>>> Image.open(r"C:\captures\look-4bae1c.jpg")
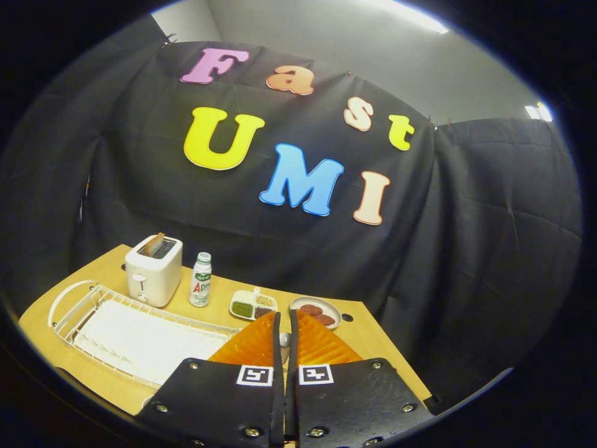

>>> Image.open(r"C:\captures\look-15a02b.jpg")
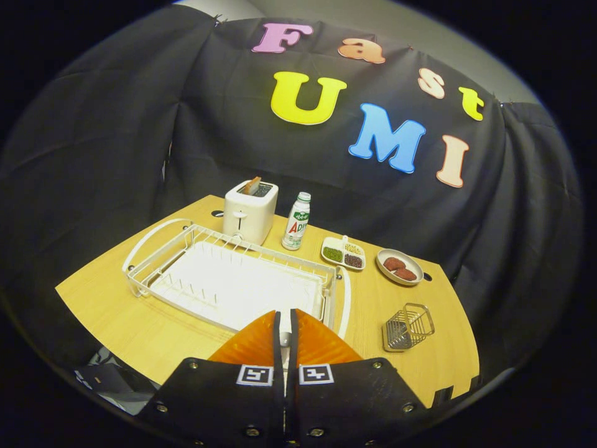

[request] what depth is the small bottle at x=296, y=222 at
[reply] 572 mm.
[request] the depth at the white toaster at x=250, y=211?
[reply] 511 mm.
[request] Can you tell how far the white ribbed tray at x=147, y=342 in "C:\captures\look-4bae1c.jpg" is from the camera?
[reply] 286 mm.
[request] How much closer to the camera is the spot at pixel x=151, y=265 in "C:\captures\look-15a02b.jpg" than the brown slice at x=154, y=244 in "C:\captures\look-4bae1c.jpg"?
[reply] 72 mm.
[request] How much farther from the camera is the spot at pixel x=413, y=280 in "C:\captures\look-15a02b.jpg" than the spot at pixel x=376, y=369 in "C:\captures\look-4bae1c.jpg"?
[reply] 532 mm.
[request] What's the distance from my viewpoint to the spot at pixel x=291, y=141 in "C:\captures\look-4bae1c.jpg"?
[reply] 875 mm.
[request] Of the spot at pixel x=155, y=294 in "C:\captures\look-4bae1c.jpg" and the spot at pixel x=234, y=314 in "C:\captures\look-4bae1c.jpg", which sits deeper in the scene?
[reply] The spot at pixel x=234, y=314 in "C:\captures\look-4bae1c.jpg".
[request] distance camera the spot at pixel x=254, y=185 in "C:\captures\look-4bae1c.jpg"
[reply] 848 mm.
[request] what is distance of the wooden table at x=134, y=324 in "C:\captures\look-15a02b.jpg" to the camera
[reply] 234 mm.
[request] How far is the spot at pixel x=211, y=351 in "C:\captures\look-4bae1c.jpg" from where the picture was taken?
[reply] 350 mm.
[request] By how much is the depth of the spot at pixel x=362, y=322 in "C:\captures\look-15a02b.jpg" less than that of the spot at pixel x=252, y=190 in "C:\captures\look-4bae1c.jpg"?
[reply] 446 mm.
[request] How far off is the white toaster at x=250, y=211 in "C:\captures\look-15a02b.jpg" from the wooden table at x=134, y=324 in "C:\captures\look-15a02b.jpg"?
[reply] 409 mm.
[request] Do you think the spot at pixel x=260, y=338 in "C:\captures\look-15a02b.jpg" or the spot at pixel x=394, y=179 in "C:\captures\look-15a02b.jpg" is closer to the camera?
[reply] The spot at pixel x=260, y=338 in "C:\captures\look-15a02b.jpg".
